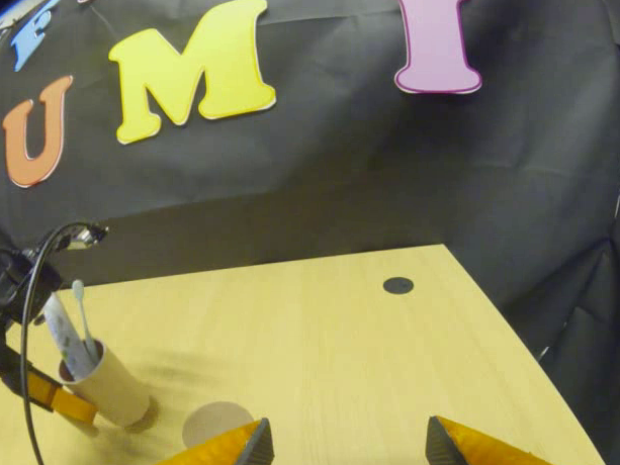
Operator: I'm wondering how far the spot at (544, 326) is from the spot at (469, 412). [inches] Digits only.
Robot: 26.0
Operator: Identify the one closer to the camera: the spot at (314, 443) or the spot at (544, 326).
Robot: spot at (314, 443)
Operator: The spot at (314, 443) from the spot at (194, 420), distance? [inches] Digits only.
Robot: 7.4
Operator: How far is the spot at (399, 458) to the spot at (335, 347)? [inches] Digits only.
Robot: 9.2
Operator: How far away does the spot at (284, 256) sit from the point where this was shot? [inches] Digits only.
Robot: 30.8
